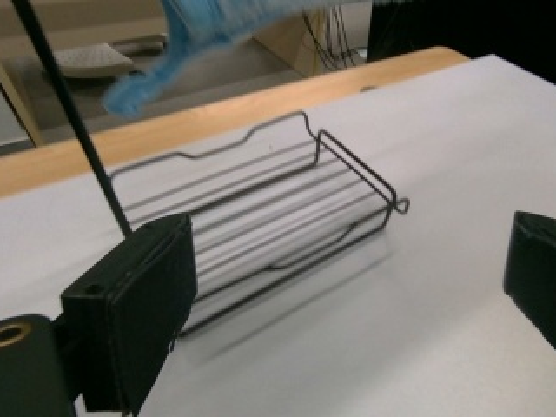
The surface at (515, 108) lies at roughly 499 mm from the camera.
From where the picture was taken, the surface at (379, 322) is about 276 mm away.
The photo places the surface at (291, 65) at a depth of 1899 mm.
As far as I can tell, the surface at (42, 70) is 1762 mm from the camera.
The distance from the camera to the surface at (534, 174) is 399 mm.
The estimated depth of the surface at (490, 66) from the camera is 592 mm.
